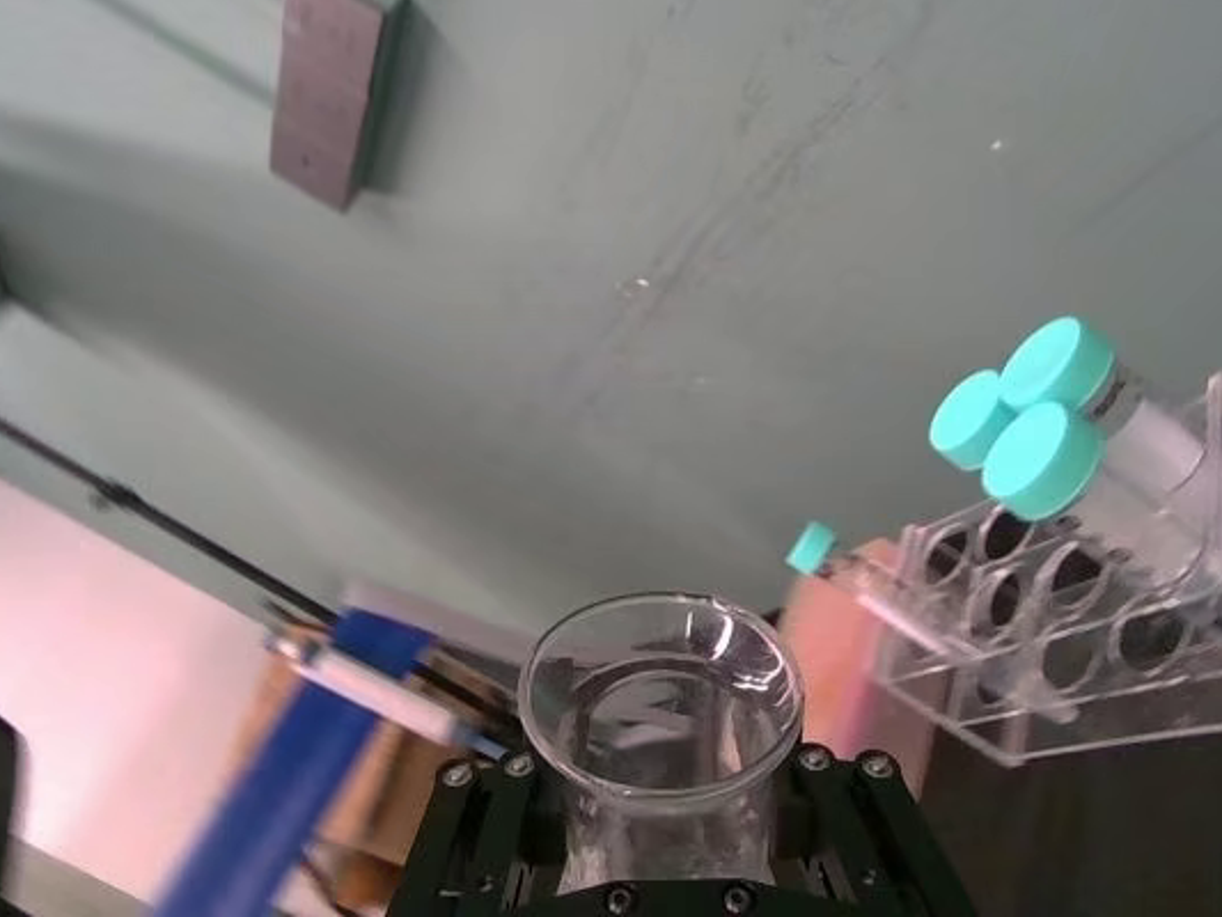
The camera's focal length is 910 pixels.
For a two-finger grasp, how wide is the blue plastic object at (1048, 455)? about 3.0 centimetres
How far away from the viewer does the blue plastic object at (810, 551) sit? about 36.7 centimetres
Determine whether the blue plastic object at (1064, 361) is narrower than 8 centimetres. yes
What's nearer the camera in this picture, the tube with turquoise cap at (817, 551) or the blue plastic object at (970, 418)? the blue plastic object
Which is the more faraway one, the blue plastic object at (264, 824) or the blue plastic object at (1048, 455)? the blue plastic object at (264, 824)
